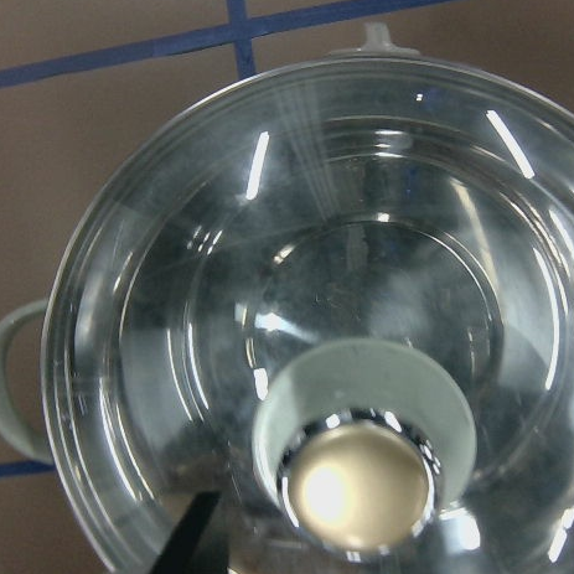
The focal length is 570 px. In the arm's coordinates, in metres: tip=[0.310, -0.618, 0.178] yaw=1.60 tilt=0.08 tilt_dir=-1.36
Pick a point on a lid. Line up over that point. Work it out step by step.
Lid: at (398, 223)
Spot straight below the gripper: (397, 500)
Gap right in the picture: about 0.001 m
Gap up in the picture: about 0.077 m
Picture right, in the arm's axes = (cos(yaw), sin(yaw)) = (cos(1.60), sin(1.60)) = (-0.029, 1.000)
Picture up, in the arm's axes = (-sin(yaw), cos(yaw)) = (-1.000, -0.029)
Move = gap right * picture right + gap up * picture up = 0.001 * (-0.029, 1.000) + 0.077 * (-1.000, -0.029) = (-0.077, -0.001) m
Goal = tip + move = (0.310, -0.618) + (-0.077, -0.001) = (0.233, -0.619) m
Length of the move = sqrt((-0.077)^2 + (-0.001)^2) = 0.077 m
Already lined up (within 0.02 m)? 0.077 >= 0.02, so no
